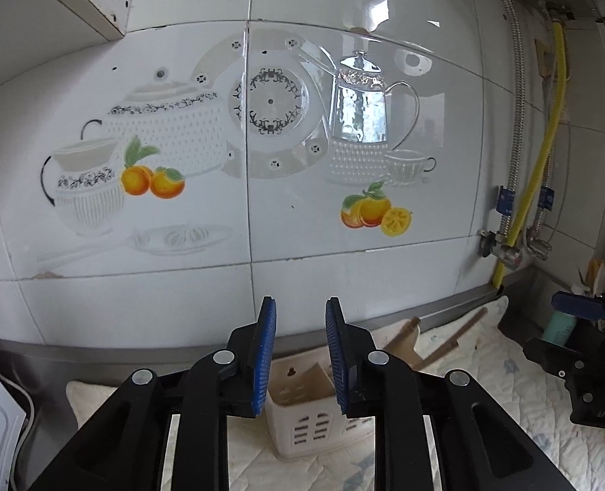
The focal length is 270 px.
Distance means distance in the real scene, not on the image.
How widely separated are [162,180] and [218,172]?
5.5 cm

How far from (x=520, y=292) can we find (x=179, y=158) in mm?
692

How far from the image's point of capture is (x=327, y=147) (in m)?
0.260

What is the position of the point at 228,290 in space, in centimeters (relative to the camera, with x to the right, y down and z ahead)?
(-8.2, 5.0, 28.9)

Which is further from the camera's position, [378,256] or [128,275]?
[378,256]

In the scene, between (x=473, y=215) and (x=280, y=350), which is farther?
(x=473, y=215)

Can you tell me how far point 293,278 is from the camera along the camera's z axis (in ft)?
1.007

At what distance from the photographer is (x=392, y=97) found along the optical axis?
0.256m

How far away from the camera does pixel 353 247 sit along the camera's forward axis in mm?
314

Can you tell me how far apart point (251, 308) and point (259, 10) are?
0.324 metres

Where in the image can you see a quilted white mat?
[495, 392]

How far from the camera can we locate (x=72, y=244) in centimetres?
21.5

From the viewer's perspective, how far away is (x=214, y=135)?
0.737ft

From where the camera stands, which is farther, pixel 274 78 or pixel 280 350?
pixel 280 350

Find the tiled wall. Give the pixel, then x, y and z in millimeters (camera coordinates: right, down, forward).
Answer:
[342, 269], at (47, 29, 322)

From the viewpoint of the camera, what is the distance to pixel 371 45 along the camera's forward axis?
0.741 feet

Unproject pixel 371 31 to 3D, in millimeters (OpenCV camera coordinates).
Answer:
(75, -231, 219)

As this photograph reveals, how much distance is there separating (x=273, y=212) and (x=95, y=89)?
0.745 ft

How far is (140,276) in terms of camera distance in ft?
0.830

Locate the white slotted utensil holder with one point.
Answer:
[310, 418]
